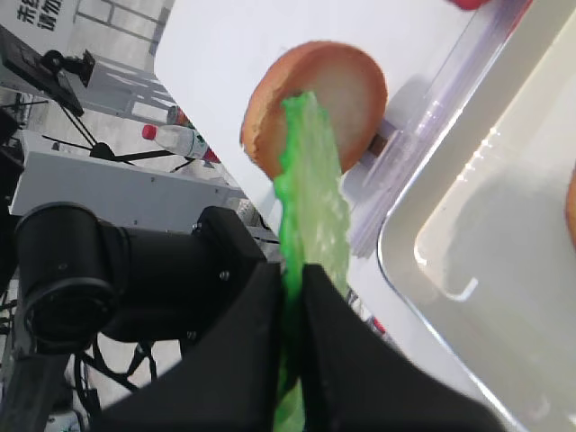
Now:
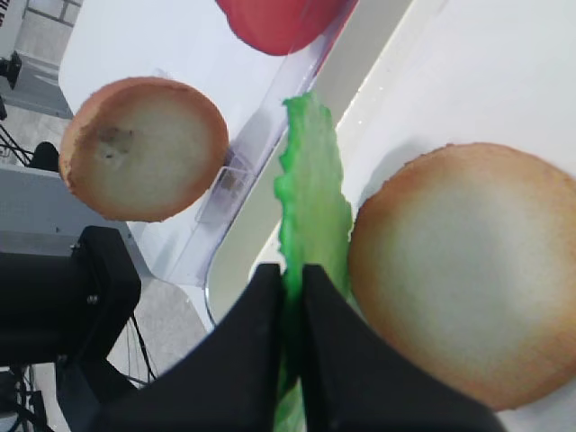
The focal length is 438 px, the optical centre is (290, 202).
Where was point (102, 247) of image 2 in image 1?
[225, 224]
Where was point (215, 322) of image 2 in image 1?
[395, 284]
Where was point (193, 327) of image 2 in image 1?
hidden
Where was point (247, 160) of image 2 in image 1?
[404, 128]
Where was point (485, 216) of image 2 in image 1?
out of view
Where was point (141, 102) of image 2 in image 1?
[323, 65]
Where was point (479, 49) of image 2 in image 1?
out of view
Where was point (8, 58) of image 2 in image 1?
[81, 56]
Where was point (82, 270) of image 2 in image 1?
[209, 246]
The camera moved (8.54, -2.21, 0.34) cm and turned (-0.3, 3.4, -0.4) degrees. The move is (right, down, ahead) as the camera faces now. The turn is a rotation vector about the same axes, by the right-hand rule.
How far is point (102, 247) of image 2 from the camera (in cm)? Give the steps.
Match in image 1: (225, 224)
Lens distortion: small
Without the rotation = (225, 224) rotated by (0.3, -3.4, 0.4) degrees = (198, 221)
Parallax in x = 198 - 102 = 96 px
Pixels from centre = 198 - 290 = -92 px
Depth = (focal length * move right - pixels from centre * move ahead) / parallax = (438 * 8.54 - (-92) * 0.34) / 96 = (3740.52 - (-31.28)) / 96 = 3771.8 / 96 = 39.3 cm
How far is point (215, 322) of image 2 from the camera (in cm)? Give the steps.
Match in image 1: (395, 284)
Lens distortion: small
Without the rotation = (395, 284) rotated by (0.3, -3.4, 0.4) degrees = (367, 281)
Parallax in x = 367 - 215 = 152 px
Pixels from centre = 367 - 290 = 77 px
Depth = (focal length * move right - pixels from centre * move ahead) / parallax = (438 * 8.54 - 77 * 0.34) / 152 = (3740.52 - 26.18) / 152 = 3714.34 / 152 = 24.4 cm
